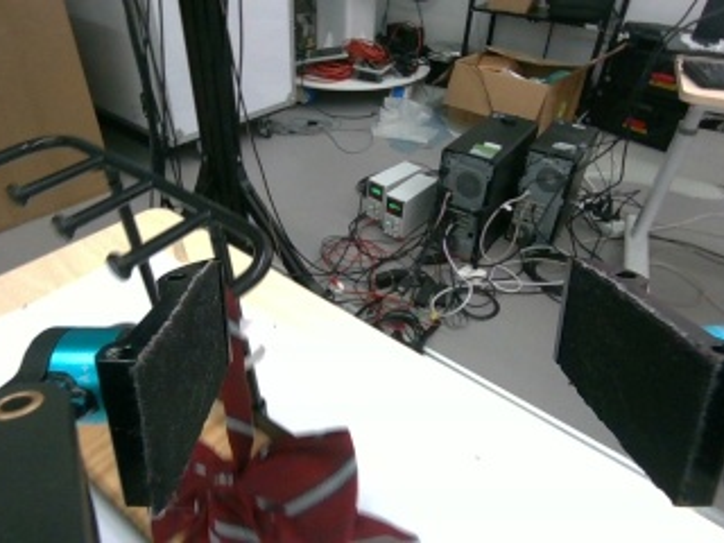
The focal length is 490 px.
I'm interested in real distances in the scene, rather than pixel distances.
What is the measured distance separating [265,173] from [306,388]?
5.902ft

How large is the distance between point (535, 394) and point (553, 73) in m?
1.73

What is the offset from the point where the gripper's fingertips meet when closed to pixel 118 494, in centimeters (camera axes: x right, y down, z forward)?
(-14.9, 12.6, 17.2)

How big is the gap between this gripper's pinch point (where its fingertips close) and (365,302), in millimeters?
1317

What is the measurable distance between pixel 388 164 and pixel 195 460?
80.03 inches

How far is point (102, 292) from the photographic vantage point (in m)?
0.46

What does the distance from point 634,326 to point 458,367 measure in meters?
1.21

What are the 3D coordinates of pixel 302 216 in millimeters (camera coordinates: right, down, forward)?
(-224, -205, 1813)

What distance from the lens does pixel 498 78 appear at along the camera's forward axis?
2266mm

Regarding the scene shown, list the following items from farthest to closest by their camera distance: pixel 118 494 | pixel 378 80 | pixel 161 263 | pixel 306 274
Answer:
1. pixel 378 80
2. pixel 306 274
3. pixel 161 263
4. pixel 118 494

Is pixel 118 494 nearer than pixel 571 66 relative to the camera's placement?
Yes

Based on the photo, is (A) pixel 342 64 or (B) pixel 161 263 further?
(A) pixel 342 64

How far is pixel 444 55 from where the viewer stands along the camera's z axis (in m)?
2.92

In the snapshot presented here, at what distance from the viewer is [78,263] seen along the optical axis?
50.7 cm

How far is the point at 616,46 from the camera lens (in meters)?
2.34

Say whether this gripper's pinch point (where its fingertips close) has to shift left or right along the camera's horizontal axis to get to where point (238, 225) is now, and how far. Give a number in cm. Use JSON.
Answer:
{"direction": "left", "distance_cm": 5.9}

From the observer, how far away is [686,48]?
1232mm

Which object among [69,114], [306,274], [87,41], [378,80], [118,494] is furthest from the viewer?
[378,80]

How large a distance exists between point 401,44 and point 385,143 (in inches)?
38.08

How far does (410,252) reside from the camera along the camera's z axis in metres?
1.64

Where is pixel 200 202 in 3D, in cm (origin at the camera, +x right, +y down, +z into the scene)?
(-7.5, -3.2, 22.5)

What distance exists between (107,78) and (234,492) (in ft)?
7.42

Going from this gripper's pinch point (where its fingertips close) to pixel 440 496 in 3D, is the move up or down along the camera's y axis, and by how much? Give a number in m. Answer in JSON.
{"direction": "down", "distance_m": 0.138}

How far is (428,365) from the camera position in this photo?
42.5 centimetres

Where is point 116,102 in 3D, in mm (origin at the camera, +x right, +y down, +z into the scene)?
(-1066, -732, 2077)

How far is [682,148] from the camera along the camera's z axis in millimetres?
1407

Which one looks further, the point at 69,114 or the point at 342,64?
the point at 342,64
